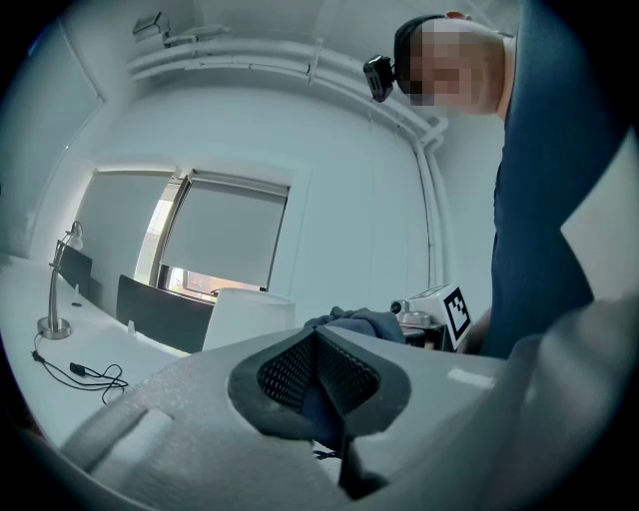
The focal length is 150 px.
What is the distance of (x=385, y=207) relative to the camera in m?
0.929

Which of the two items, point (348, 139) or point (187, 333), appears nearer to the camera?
point (187, 333)

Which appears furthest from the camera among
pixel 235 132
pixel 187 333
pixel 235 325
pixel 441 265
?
pixel 441 265

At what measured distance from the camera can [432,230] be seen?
988mm

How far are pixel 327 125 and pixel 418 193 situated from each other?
0.913m

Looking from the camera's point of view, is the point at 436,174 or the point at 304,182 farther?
the point at 436,174

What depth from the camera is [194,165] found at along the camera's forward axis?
741mm

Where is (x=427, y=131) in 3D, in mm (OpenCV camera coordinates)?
(1113, -1259, 1077)

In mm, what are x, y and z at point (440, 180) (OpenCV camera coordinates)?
(1158, -705, 1114)

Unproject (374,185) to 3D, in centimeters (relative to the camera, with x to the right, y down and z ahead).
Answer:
(38.3, -47.3, 94.1)

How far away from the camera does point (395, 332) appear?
0.358 feet

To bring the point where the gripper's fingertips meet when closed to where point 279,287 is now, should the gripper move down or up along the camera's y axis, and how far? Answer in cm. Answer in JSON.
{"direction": "down", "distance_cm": 10.3}

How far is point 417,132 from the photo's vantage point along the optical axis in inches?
46.07

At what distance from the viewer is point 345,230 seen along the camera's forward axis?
32.17 inches

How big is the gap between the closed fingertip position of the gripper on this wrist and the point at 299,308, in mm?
623

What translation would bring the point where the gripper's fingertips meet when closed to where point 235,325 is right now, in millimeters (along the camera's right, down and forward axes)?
(-108, 33, 48)

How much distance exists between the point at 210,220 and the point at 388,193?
1.197 meters

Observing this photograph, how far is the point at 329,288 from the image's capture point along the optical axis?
0.738 m

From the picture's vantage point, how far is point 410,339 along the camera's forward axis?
0.429 ft

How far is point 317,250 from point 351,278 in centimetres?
23.9

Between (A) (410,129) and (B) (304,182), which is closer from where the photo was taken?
(B) (304,182)

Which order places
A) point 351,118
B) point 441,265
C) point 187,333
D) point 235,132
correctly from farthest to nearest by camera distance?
point 351,118 > point 441,265 > point 235,132 > point 187,333

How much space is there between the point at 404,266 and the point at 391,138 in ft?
4.026

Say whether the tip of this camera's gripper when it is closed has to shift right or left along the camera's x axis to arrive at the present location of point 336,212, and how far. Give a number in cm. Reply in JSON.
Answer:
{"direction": "right", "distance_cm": 9.4}

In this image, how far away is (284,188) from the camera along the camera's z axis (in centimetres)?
92.4

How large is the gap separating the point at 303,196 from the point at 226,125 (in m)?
0.791

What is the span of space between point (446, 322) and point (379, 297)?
28.58 inches
